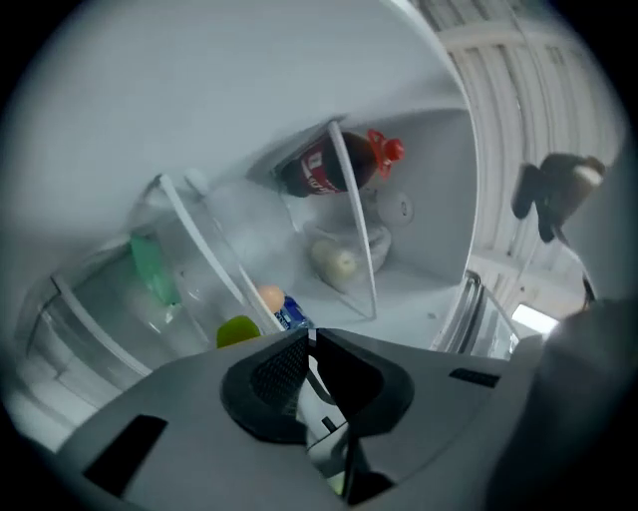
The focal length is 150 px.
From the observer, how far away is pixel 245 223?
1.235 feet

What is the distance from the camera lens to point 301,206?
45.0 cm

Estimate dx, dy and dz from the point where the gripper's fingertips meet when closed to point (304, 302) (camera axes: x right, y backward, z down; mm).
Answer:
(-45, -358, 98)

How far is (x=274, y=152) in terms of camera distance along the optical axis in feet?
0.715

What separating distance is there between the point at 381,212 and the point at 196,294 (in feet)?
1.859

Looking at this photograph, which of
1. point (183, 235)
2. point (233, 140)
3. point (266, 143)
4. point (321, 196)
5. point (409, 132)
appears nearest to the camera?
point (233, 140)

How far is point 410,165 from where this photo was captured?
27.7cm

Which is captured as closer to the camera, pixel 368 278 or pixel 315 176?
pixel 315 176

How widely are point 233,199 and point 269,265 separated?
0.704 ft

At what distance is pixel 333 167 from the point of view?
0.694 ft

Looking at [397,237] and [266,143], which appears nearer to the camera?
[266,143]

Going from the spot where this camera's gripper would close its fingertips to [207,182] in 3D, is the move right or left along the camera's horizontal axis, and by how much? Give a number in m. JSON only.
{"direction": "left", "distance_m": 0.180}

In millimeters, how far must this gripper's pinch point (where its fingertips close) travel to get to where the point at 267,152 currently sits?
250

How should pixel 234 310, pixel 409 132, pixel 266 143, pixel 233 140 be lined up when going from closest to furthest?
1. pixel 233 140
2. pixel 266 143
3. pixel 409 132
4. pixel 234 310

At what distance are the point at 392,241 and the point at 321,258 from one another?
0.739ft

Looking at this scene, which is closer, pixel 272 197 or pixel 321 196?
pixel 272 197

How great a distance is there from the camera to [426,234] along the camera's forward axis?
0.339 metres

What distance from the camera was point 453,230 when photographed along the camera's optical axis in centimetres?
27.9

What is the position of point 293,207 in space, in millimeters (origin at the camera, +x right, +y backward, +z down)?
(-68, -439, -147)

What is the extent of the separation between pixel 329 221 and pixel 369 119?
0.342 m

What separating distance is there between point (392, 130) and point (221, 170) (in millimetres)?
349

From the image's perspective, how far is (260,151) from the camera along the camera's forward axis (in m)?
0.181

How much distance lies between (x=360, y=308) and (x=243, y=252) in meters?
0.353

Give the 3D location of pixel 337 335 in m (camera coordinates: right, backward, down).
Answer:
(0.014, -0.093, 0.054)

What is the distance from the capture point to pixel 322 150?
211 mm

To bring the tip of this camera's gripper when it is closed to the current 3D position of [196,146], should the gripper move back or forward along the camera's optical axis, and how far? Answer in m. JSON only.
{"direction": "back", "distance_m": 0.027}

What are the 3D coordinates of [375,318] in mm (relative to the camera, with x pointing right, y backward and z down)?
(148, -346, 158)
